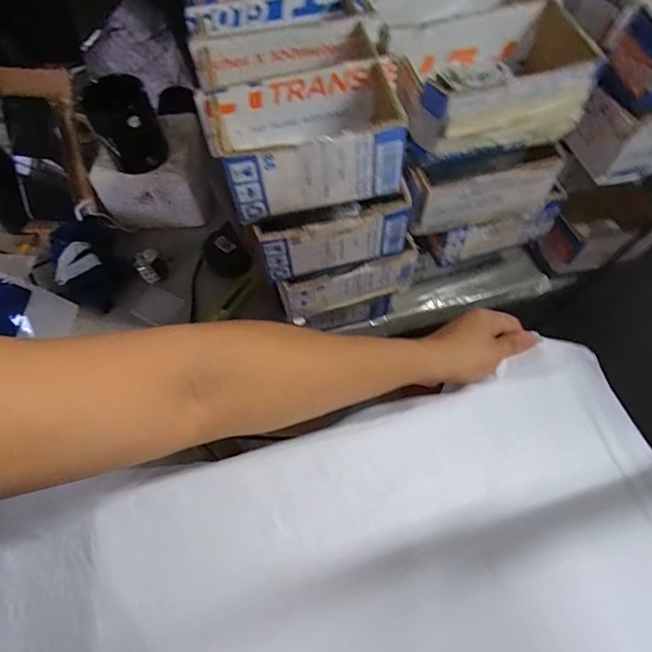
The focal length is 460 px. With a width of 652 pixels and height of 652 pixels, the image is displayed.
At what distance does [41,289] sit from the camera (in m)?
0.66

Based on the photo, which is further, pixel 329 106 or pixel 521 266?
pixel 521 266

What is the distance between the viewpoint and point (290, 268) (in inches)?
19.02

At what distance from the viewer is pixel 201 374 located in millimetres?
321

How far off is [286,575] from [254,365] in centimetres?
18.3

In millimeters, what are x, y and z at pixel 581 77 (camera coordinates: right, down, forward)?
(230, -224, 412)

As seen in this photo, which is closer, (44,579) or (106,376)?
(106,376)

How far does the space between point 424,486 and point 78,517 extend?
31.6 cm

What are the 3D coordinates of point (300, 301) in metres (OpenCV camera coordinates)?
(-0.029, -0.028, 0.527)

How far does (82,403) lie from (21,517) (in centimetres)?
27.0

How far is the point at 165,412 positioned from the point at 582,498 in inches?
14.24

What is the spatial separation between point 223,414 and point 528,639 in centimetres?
29.9

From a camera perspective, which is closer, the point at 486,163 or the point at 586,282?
the point at 486,163

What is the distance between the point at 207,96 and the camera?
411mm

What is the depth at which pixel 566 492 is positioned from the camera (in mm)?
408

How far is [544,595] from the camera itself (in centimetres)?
37.4

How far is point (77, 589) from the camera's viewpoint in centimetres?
39.2

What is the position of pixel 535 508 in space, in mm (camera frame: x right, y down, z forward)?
(184, 161, 403)

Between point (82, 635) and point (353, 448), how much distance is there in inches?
10.54

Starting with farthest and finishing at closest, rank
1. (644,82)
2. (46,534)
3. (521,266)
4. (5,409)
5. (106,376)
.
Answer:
(521,266) > (644,82) > (46,534) > (106,376) > (5,409)

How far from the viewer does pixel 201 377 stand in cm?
32.0

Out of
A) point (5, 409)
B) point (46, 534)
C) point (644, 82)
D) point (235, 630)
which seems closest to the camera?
point (5, 409)

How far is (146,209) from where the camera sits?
0.73m
